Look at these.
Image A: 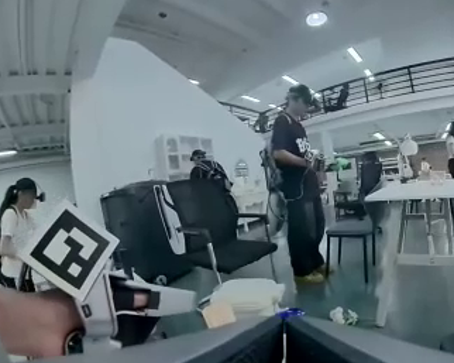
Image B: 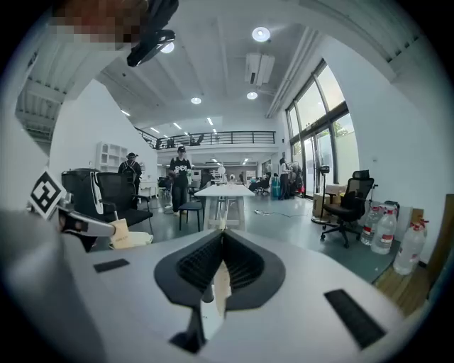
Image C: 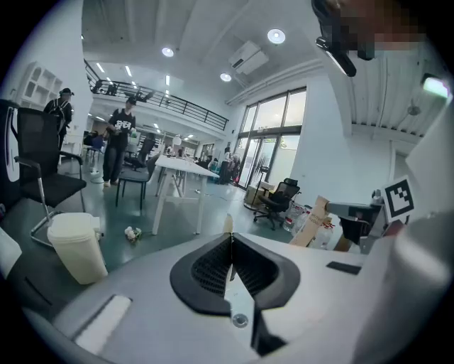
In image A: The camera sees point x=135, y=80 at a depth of 3.36m.
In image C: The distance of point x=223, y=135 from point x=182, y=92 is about 3.22m.
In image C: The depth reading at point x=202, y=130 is 5.27m.
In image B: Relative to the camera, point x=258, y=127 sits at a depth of 5.73m.
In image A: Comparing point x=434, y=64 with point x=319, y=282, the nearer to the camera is point x=319, y=282.
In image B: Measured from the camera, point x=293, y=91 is 3.16m away.
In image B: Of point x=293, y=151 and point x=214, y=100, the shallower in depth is point x=293, y=151.
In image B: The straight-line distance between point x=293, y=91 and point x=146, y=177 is 6.88m.
